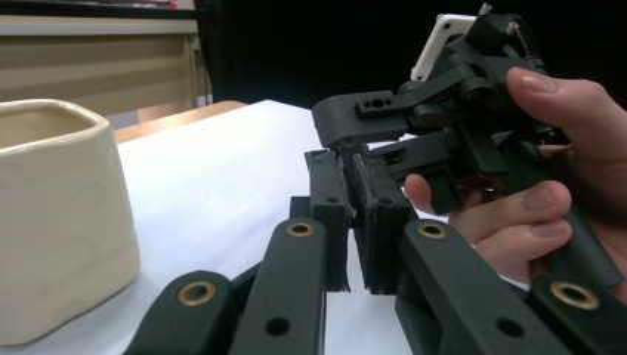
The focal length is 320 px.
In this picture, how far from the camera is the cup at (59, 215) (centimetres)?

15.5 centimetres.

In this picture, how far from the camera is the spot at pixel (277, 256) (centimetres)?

6.6 centimetres.

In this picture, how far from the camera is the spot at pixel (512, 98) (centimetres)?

14.8 centimetres.

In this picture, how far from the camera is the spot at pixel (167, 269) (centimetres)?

22.9 centimetres.

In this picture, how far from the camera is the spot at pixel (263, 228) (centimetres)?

27.9 centimetres.

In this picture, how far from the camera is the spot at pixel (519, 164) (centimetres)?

16.8 centimetres.

